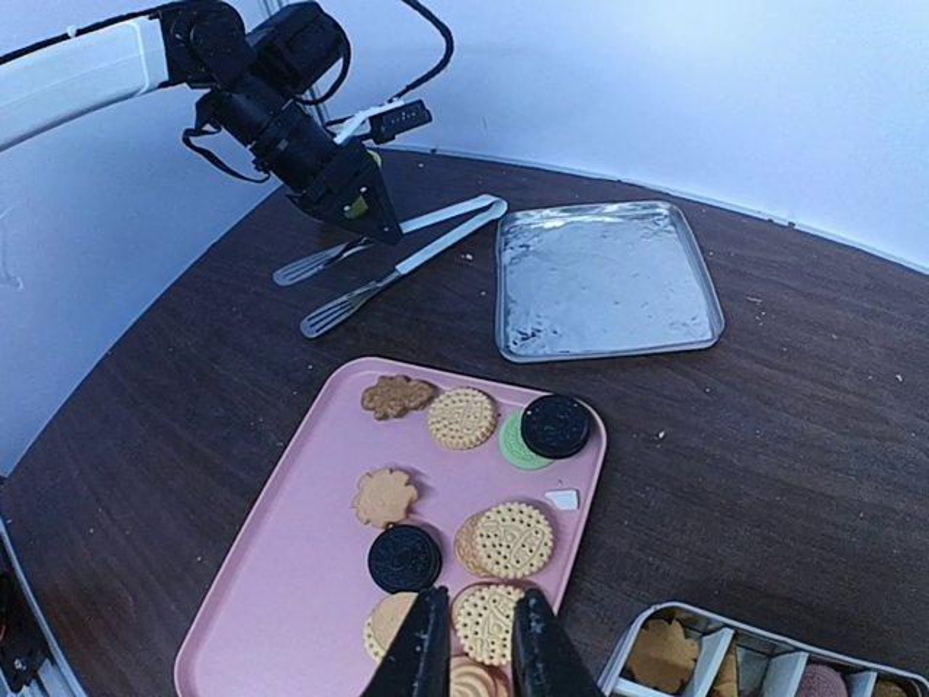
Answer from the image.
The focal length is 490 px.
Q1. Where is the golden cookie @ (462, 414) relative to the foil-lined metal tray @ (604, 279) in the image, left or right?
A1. left

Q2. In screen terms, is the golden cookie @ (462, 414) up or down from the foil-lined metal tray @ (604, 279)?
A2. down

